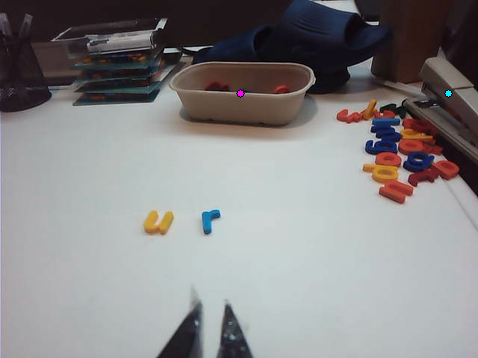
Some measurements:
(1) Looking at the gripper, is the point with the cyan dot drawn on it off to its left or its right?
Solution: right
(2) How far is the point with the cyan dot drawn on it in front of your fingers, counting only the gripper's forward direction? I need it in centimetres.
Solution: about 31.1 cm
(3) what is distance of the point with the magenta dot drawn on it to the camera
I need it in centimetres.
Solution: about 40.7 cm
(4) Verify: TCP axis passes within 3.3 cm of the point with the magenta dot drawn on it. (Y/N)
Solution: N
